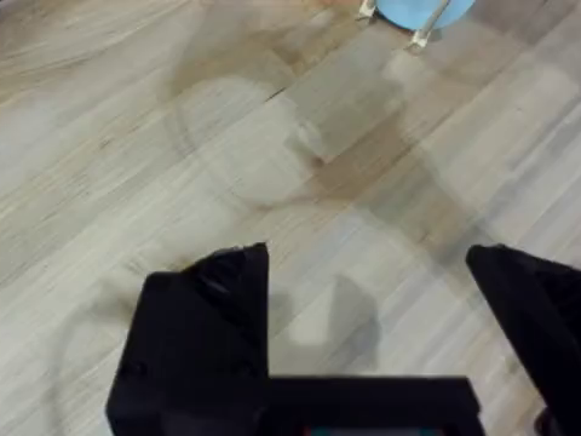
Looking at this photo, what's the depth of pixel x=258, y=59? In millimetres, please. -> 466mm
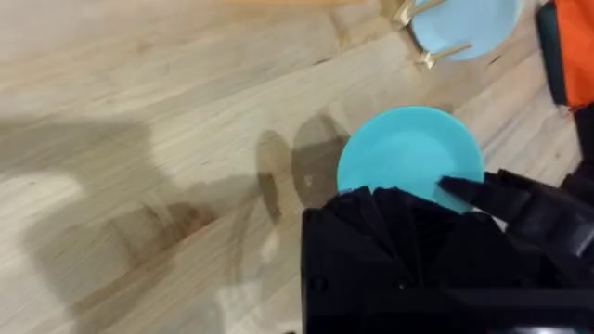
Looking at this photo, what's the depth of pixel x=466, y=36? In millimetres, please. -> 418mm
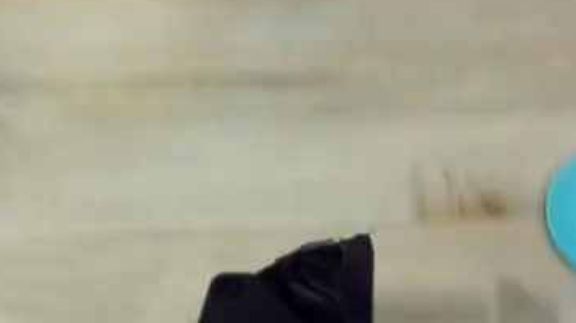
Looking at this photo, what's the depth of pixel x=222, y=224? In millimetres, please. -> 477mm
